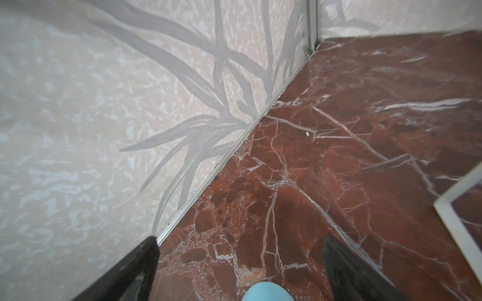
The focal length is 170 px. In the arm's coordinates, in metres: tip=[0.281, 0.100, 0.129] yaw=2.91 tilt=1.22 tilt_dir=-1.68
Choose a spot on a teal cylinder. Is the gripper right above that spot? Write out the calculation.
Teal cylinder: pixel (266, 291)
Going straight down, the gripper lands at: (276, 278)
Gap right in the picture ≈ -0.011 m
Gap up in the picture ≈ -0.010 m
Picture right, in the arm's axes = (cos(yaw), sin(yaw)) = (cos(2.91), sin(2.91)) = (-0.973, 0.230)
Picture up, in the arm's axes = (-sin(yaw), cos(yaw)) = (-0.230, -0.973)
Move = gap right × picture right + gap up × picture up = -0.011 × (-0.973, 0.230) + (-0.010) × (-0.230, -0.973) = (0.013, 0.007) m
Goal = tip + move = (0.281, 0.100) + (0.013, 0.007) = (0.294, 0.107) m
Distance to move = √(0.013² + 0.007²) = 0.015 m
Lined up (within 0.02 m)? 0.015 < 0.02, so yes
